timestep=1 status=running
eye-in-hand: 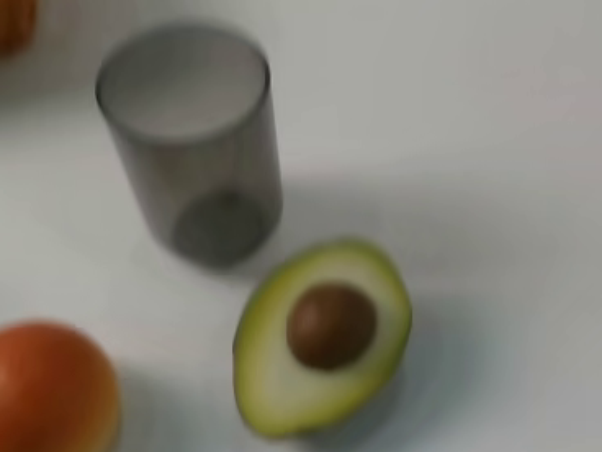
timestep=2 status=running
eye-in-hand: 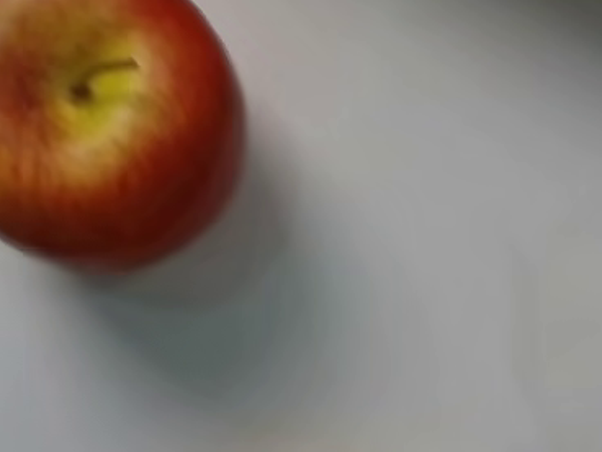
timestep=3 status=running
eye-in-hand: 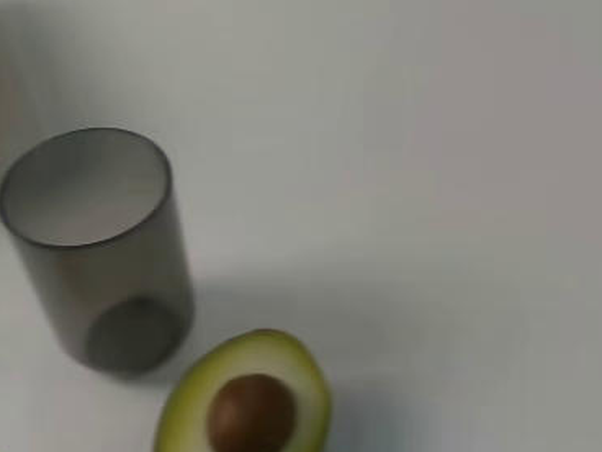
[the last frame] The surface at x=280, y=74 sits 61 centimeters from the camera.
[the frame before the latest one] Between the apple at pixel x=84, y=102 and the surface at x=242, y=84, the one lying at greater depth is the surface at x=242, y=84.
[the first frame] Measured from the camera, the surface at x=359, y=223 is 47 centimeters away.
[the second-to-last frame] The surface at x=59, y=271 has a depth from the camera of 31 centimeters.
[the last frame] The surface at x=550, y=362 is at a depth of 45 centimeters.
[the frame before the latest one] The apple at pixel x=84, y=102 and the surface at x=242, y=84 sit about 9 centimeters from each other.
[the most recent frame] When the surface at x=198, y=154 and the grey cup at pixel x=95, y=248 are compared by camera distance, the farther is the surface at x=198, y=154.
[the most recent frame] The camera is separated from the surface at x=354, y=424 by 43 centimeters.
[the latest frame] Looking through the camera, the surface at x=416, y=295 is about 48 centimeters away.
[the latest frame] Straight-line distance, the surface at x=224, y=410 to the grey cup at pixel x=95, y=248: 8 centimeters.
